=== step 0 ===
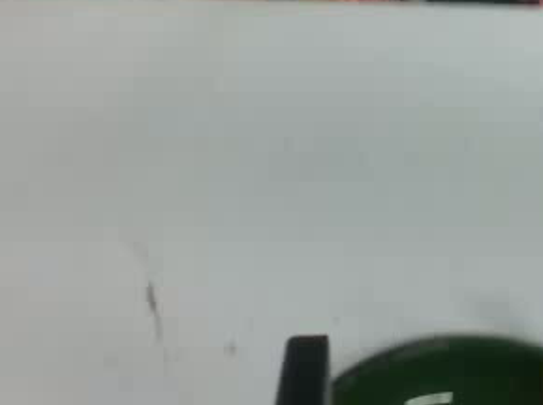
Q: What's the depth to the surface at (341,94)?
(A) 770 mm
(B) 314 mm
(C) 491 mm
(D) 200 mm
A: A
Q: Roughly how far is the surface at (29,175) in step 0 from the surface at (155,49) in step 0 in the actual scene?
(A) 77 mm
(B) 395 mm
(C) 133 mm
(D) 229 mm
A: C
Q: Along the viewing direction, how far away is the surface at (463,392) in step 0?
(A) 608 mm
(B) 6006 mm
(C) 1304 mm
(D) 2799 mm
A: A
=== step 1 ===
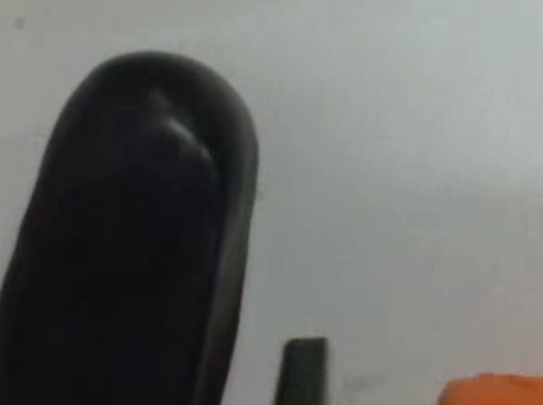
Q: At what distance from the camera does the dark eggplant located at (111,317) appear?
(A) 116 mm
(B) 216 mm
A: B
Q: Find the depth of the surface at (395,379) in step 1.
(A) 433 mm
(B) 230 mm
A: B
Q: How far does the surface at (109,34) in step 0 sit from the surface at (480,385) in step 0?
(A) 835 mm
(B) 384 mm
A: B
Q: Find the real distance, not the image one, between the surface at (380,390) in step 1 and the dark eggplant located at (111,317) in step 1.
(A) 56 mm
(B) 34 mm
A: A
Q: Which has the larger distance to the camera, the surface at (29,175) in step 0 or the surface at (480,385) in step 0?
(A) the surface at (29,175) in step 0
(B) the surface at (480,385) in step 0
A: A
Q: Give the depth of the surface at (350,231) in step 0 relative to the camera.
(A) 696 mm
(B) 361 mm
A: A
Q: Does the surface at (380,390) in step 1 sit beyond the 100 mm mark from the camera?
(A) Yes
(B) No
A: A
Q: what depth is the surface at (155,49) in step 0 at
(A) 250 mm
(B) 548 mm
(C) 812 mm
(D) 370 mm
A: C
